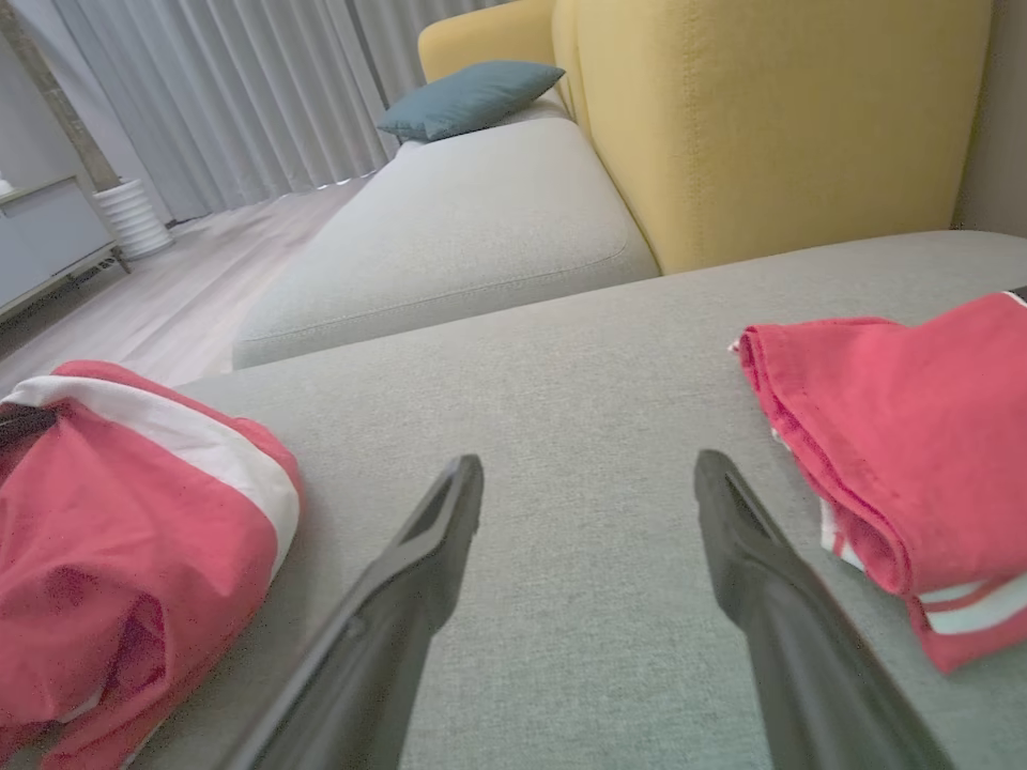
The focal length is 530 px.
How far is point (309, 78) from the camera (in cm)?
310.3
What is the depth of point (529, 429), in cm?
29.8
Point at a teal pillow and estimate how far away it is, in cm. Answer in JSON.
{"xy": [463, 103], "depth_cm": 149.4}
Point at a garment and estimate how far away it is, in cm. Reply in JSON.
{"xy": [1024, 440], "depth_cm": 19.0}
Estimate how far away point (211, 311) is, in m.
1.83
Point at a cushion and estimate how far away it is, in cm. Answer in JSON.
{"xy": [586, 675], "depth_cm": 19.2}
